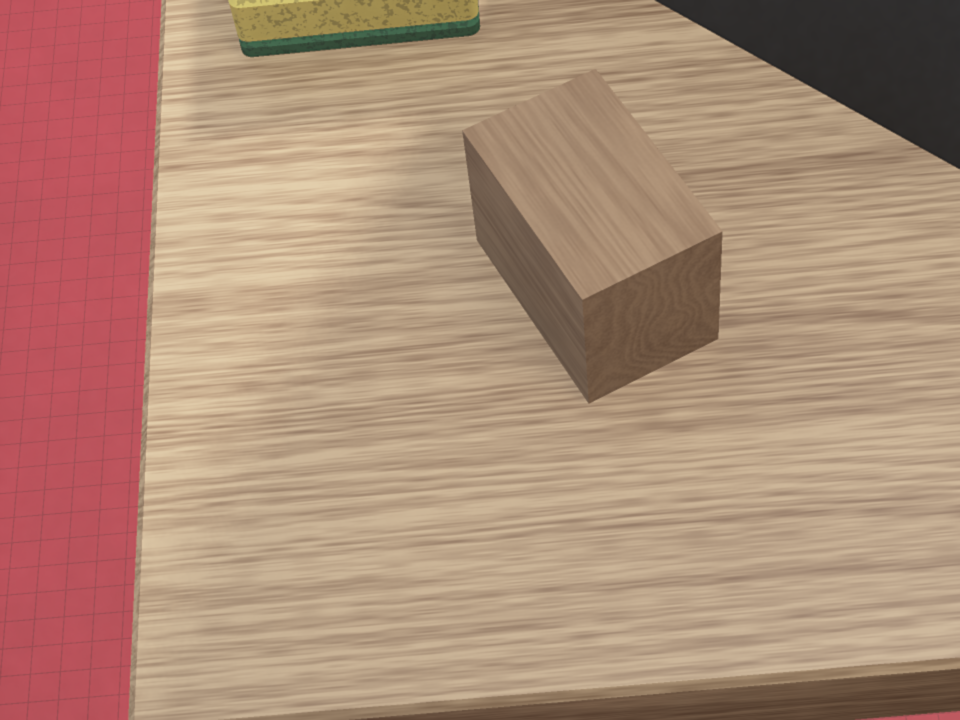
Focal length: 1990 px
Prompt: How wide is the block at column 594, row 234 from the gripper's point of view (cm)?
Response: 8.0 centimetres.

